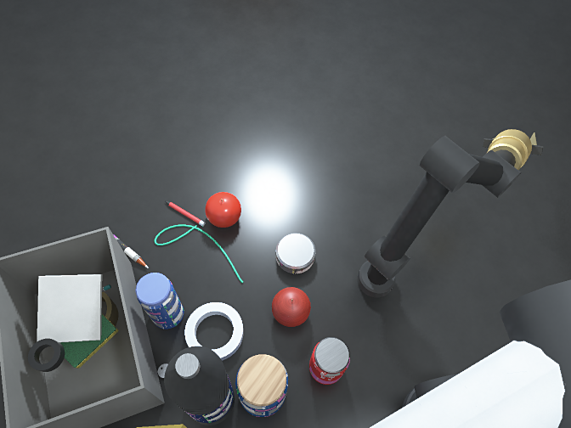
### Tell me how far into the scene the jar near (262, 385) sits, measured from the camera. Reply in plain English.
In camera coordinates, the jar near (262, 385) has a depth of 31.7 in.

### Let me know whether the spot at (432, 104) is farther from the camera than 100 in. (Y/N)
N.

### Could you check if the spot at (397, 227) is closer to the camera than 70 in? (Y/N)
Y.

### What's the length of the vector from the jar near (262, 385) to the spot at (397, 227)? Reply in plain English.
The 3D distance between the jar near (262, 385) and the spot at (397, 227) comes to 13.9 in.

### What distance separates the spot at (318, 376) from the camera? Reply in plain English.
Measured from the camera, the spot at (318, 376) is 35.3 in away.

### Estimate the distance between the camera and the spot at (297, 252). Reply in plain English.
The photo places the spot at (297, 252) at a depth of 40.6 in.

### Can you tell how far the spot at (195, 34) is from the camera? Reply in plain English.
Measured from the camera, the spot at (195, 34) is 54.7 in away.

